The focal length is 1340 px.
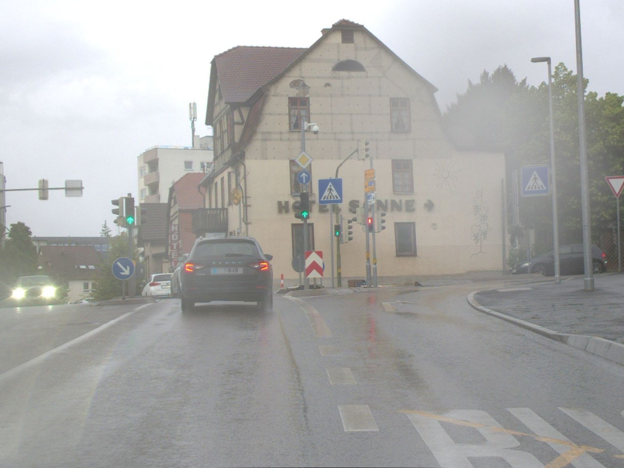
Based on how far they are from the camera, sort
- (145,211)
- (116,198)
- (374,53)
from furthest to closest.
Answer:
(374,53) > (145,211) > (116,198)

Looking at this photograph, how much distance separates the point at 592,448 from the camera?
9.02 metres

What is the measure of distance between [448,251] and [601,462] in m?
56.6

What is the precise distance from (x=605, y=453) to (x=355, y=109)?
56098mm

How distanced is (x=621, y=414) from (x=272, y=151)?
53307 mm

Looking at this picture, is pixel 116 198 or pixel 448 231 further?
pixel 448 231

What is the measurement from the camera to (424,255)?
6452 centimetres

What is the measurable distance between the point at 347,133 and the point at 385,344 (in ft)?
88.1

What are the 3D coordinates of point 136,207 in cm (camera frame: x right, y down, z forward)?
(-516, -77, 3939)

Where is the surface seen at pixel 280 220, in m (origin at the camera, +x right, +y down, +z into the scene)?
(-1.47, -0.65, 63.31)

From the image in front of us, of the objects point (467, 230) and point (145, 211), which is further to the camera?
point (467, 230)

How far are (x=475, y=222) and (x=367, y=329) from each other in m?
27.3

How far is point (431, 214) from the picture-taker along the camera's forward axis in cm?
6484

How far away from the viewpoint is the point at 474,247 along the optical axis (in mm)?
65143

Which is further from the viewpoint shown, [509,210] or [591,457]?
[509,210]

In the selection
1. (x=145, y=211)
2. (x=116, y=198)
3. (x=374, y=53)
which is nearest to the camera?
(x=116, y=198)

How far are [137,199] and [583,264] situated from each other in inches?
513

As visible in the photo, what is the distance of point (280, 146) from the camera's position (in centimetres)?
6356

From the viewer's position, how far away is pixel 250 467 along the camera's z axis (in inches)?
334

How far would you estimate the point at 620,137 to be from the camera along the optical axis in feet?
216

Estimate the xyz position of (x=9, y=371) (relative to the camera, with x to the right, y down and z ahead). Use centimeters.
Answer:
(-329, 149, 1459)

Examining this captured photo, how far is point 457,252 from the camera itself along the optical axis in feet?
213

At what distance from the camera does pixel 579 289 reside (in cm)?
3114
